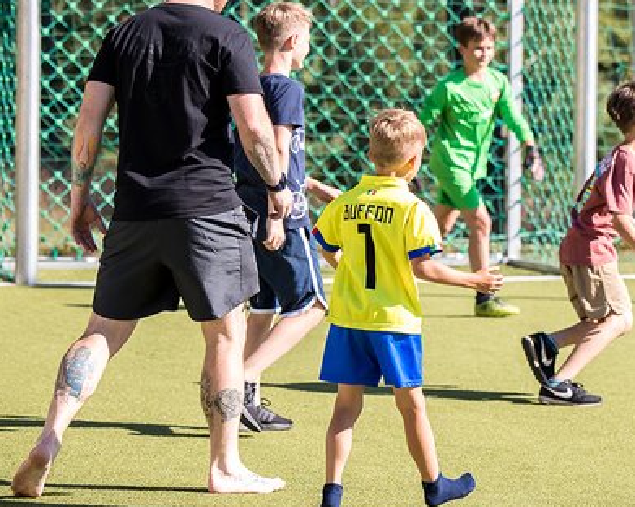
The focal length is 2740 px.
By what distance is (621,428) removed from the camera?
33.4 ft

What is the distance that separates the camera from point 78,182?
856 cm

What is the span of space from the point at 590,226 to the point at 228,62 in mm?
3437

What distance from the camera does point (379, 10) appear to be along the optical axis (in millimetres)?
21119

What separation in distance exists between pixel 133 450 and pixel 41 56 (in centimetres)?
851

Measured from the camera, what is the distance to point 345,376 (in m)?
7.90

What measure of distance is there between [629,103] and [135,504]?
3.70m

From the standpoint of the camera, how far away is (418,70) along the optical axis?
69.3 feet

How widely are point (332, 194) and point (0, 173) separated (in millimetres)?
8455

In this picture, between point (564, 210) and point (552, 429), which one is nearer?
point (552, 429)

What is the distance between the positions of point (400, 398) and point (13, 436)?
2271mm

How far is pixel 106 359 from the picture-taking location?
8393 mm

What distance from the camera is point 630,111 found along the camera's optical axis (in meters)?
11.1

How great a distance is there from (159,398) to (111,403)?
0.93ft

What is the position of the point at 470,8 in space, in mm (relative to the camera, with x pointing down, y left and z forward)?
(-1751, -1094, 19593)

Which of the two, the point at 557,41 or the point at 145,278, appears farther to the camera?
the point at 557,41

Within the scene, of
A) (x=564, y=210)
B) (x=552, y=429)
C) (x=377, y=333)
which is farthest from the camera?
(x=564, y=210)

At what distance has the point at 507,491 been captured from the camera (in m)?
8.49

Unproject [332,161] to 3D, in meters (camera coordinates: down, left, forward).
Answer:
(-0.71, -0.11, 21.31)

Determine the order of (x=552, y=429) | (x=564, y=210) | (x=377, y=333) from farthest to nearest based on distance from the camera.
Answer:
(x=564, y=210) → (x=552, y=429) → (x=377, y=333)

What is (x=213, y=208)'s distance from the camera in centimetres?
825

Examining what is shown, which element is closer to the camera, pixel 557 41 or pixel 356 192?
pixel 356 192

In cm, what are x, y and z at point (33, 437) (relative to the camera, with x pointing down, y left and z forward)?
(65, 100, 968)
